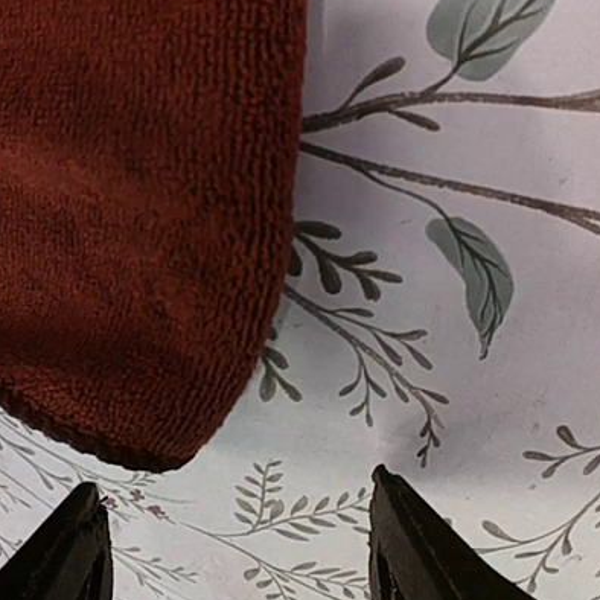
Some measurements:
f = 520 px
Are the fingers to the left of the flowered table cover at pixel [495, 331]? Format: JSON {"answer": true}
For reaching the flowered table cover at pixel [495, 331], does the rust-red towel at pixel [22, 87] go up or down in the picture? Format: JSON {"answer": "down"}
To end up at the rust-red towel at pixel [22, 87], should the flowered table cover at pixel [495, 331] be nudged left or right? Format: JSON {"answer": "left"}
